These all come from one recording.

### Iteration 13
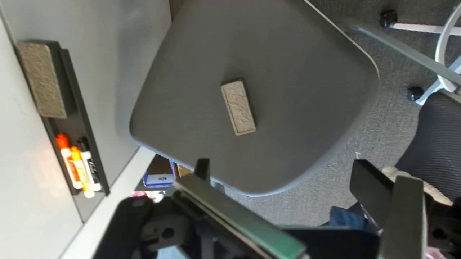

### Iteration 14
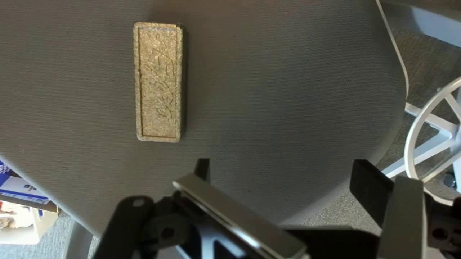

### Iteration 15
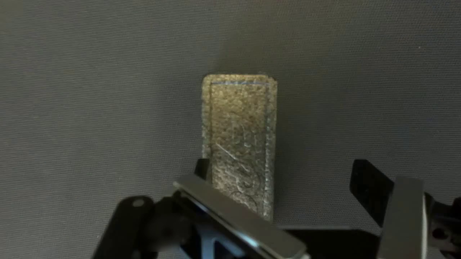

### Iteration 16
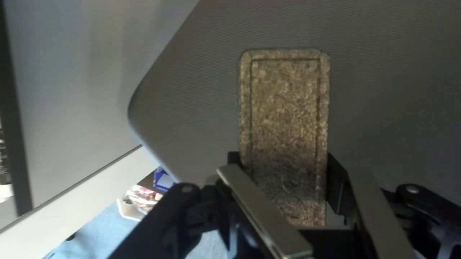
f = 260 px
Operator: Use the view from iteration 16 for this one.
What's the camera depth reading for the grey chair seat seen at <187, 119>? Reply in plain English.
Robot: The grey chair seat seen at <187, 119> lies at roughly 352 millimetres from the camera.
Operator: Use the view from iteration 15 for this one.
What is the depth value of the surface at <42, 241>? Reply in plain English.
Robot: Looking through the camera, the surface at <42, 241> is about 213 millimetres away.
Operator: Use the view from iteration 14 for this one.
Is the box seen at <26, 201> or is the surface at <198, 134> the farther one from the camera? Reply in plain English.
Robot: Between the box seen at <26, 201> and the surface at <198, 134>, the object deeper in the scene is the box seen at <26, 201>.
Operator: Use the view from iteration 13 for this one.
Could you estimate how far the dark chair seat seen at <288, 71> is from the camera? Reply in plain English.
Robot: Relative to the camera, the dark chair seat seen at <288, 71> sits at a depth of 552 millimetres.
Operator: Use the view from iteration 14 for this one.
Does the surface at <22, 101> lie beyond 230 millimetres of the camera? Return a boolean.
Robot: True
